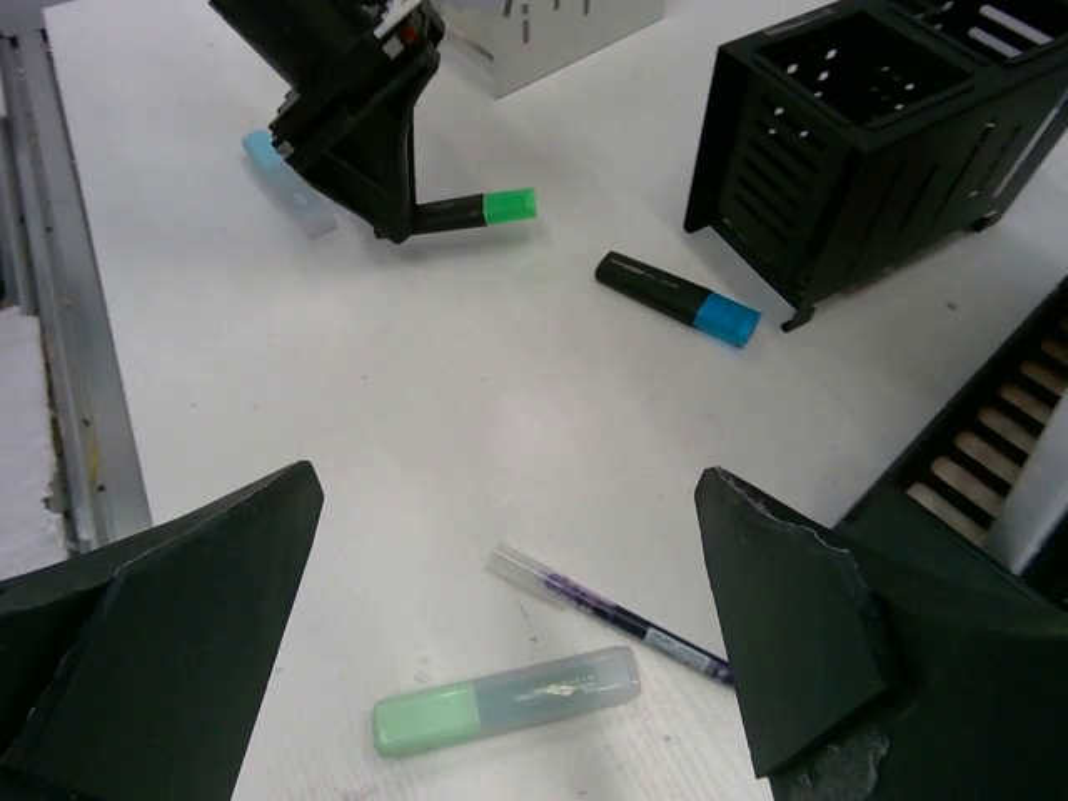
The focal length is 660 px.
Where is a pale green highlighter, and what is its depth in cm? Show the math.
Position in the image: (506, 700)
Edges: (373, 732), (638, 672)
Apparent size = sqrt((638 - 373)^2 + (732 - 672)^2) = 272 px
Actual size: about 11.8 cm
Distance from the camera = focal length * actual size / apparent size = 660 * 11.8 / 272 = 28.6 cm
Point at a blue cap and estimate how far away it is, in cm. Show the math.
Position in the image: (726, 319)
Edges: (702, 308), (753, 332)
Apparent size = sqrt((753 - 702)^2 + (332 - 308)^2) = 56 px
Actual size: about 3.3 cm
Distance from the camera = focal length * actual size / apparent size = 660 * 3.3 / 56 = 38.9 cm
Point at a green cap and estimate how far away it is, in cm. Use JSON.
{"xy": [514, 204], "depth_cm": 40.6}
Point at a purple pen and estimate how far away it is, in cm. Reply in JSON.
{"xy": [609, 613], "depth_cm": 31.0}
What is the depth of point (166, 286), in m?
0.441
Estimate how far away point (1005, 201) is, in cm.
41.6
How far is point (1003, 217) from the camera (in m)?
0.445
